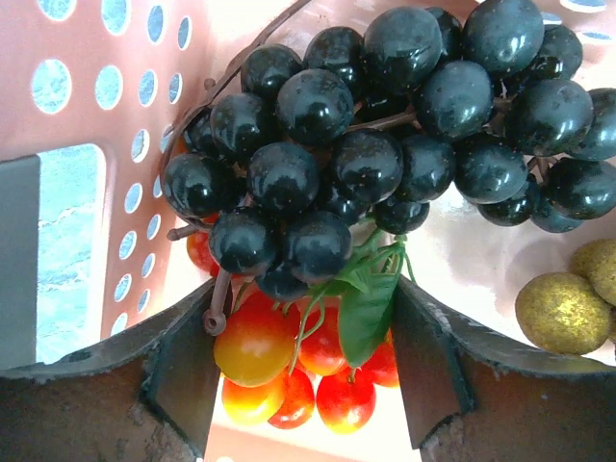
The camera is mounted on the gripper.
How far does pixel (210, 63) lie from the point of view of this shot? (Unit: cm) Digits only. 12.0
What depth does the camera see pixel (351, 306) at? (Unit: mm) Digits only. 117
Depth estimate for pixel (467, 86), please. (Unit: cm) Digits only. 8.4
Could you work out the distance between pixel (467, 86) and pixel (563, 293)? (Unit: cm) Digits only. 7.6
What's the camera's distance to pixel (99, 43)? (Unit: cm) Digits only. 7.6
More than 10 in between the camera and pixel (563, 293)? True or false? false
